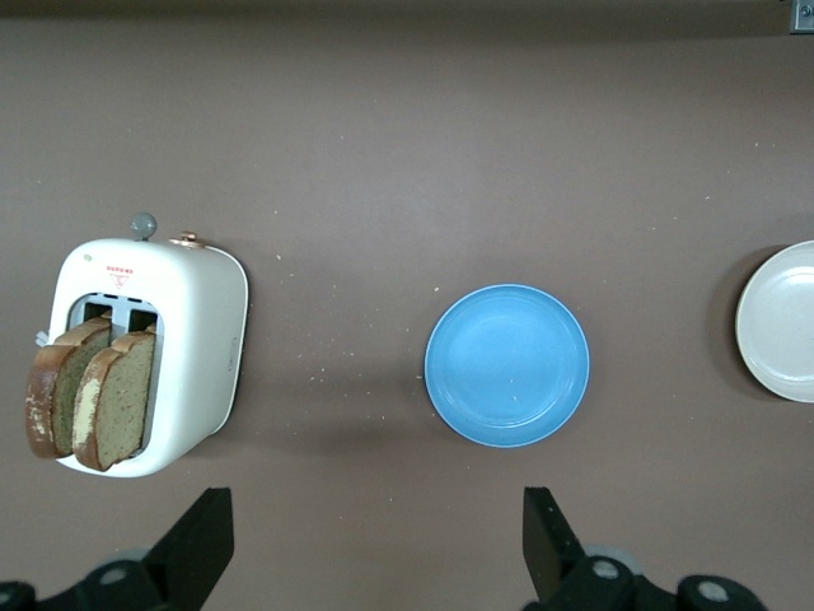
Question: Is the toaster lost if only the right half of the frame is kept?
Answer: yes

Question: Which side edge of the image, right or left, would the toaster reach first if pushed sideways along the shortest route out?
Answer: left

